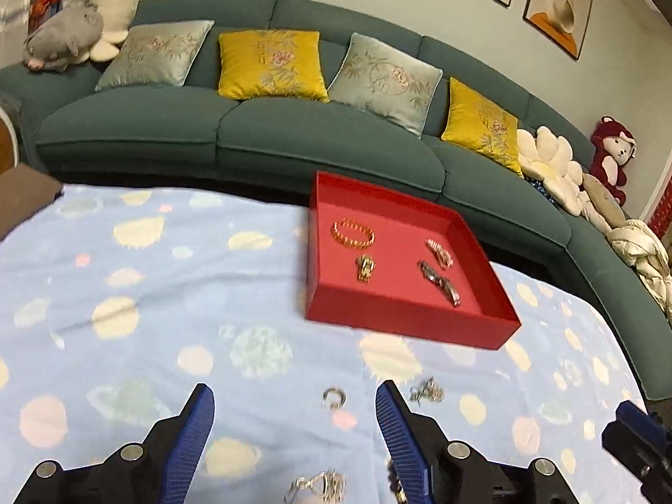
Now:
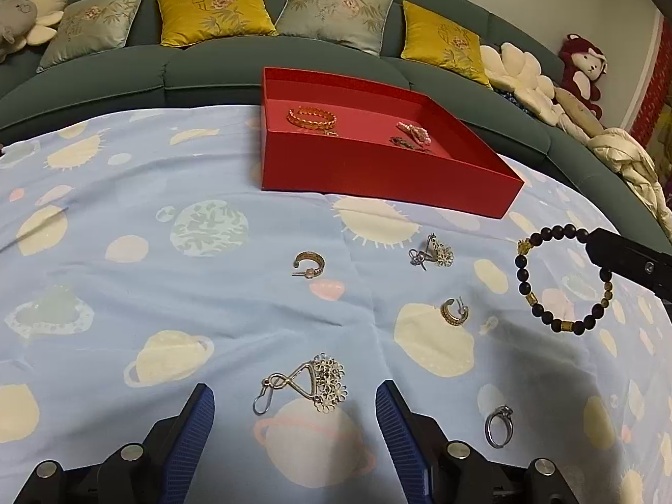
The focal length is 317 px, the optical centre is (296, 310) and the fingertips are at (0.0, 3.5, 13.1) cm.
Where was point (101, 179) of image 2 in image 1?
[170, 282]
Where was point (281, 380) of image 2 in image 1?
[304, 483]
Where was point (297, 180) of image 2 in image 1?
[334, 318]
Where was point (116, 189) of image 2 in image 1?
[183, 294]
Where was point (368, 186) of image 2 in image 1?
[390, 324]
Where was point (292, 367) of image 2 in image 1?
[312, 475]
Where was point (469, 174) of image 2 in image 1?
[473, 321]
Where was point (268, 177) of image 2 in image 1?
[312, 313]
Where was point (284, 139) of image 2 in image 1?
[332, 291]
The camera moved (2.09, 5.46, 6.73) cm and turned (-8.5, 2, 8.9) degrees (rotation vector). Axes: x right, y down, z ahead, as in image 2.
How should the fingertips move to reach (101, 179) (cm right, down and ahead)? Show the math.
Match in image 1: (170, 282)
Lens distortion: too large to triangulate
Estimated depth ≈ 20.9 cm
Right of the camera ≈ -16.2 cm
Down from the camera ≈ -10.8 cm
From the fingertips = (right, down, depth) − fingertips = (-16.2, -10.8, 20.9) − (0.0, 3.5, 13.1) = (-16.2, -14.3, 7.8) cm
Between the fingers? no
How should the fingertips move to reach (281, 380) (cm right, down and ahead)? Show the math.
Match in image 1: (304, 483)
Lens distortion: too large to triangulate
Estimated depth ≈ 14.1 cm
Right of the camera = (x − centre x) × depth / focal length = (281 − 296) × 14.1 / 317 = -0.7 cm
Down from the camera = (y − centre y) × depth / focal length = (380 − 310) × 14.1 / 317 = 3.1 cm
From the fingertips = (right, down, depth) − fingertips = (-0.7, 3.1, 14.1) − (0.0, 3.5, 13.1) = (-0.7, -0.4, 1.0) cm
Between the fingers? maybe
